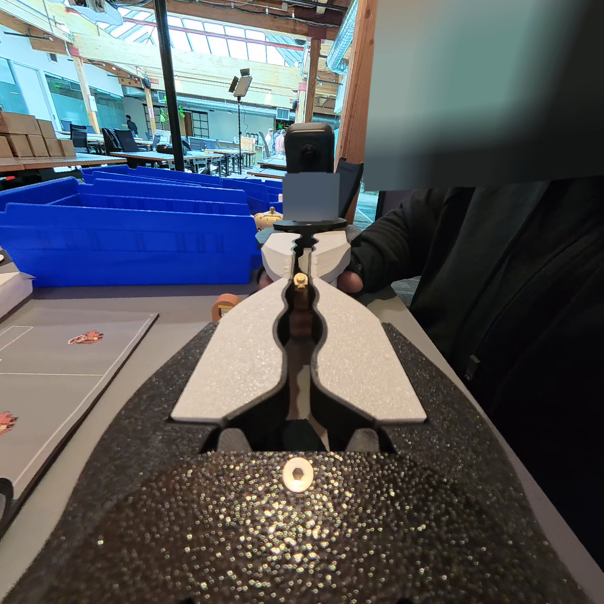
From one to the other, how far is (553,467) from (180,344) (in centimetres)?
31.6

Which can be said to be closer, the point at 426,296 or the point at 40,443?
the point at 40,443

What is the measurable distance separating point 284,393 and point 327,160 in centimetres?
22.2

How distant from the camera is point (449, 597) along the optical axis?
3.6cm

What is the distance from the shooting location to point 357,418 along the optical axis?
0.209 ft

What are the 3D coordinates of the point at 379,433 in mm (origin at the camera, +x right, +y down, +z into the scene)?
(19, 32, 61)

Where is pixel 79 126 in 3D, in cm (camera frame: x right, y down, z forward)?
(-395.3, -312.0, 450.0)

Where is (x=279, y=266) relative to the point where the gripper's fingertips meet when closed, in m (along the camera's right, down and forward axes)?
(-0.013, -0.012, 0.016)

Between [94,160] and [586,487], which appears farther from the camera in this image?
[94,160]

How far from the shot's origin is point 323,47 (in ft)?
16.262

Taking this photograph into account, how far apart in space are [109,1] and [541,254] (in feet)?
21.375

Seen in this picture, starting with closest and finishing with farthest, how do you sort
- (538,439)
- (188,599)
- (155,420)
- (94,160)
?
(188,599) → (155,420) → (538,439) → (94,160)

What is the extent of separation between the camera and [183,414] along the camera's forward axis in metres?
0.064

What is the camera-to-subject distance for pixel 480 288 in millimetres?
255

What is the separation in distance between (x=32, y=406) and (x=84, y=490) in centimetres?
20.0

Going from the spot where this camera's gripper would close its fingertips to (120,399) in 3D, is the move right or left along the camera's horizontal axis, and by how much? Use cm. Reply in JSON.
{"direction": "left", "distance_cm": 13.9}

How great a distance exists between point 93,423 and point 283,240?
0.621 feet

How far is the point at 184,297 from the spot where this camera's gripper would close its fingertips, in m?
0.240

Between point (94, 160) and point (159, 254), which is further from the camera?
point (94, 160)

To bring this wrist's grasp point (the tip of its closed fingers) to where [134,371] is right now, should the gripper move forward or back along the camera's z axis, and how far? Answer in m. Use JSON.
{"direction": "forward", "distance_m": 0.077}

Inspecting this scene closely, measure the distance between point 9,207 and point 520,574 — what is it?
418mm

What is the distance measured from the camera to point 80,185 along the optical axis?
424mm

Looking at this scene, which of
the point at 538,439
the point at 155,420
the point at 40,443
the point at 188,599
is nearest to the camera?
the point at 188,599

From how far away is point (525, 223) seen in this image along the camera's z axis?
0.220 meters

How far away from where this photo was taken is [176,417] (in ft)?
0.206

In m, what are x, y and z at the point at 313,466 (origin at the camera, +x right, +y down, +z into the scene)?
(0.002, 0.033, 0.050)

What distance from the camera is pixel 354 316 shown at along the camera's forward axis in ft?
0.321
